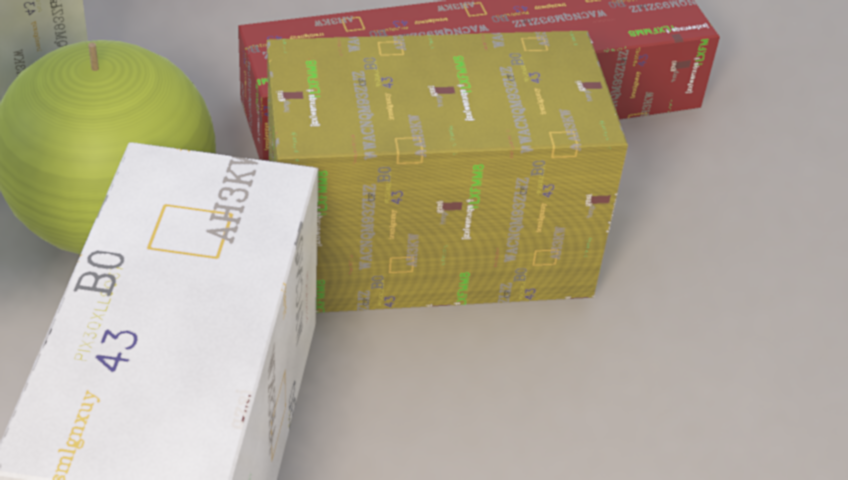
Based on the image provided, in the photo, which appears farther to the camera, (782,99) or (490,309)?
(782,99)

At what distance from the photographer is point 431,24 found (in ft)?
1.839

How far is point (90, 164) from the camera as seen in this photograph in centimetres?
46.2

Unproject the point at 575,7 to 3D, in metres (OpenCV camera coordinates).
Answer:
(0.063, -0.096, 0.575)

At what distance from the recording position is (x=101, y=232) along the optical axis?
41.4cm

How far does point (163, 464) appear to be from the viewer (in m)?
0.357

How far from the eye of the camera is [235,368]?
1.250 feet

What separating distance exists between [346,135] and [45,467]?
0.153 meters

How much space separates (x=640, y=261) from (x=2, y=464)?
0.262 meters

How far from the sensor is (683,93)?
586 millimetres

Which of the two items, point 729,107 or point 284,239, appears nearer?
point 284,239

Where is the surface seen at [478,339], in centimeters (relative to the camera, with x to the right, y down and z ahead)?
(1.9, 3.5, 49.5)

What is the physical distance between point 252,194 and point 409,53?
0.090 m

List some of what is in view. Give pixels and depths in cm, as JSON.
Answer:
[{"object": "box", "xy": [450, 164], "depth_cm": 45.5}]

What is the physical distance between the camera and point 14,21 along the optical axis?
49.7 cm

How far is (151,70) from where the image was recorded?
481 mm

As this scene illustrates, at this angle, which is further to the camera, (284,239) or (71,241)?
(71,241)

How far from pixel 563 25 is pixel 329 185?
158 millimetres
